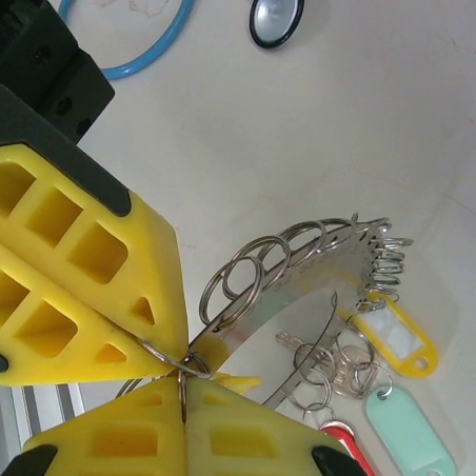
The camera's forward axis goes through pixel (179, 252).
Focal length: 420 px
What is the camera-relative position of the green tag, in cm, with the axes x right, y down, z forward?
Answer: (11.0, 9.1, 19.0)
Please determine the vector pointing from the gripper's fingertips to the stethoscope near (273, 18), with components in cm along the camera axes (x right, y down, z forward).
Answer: (6.2, -19.2, 18.3)
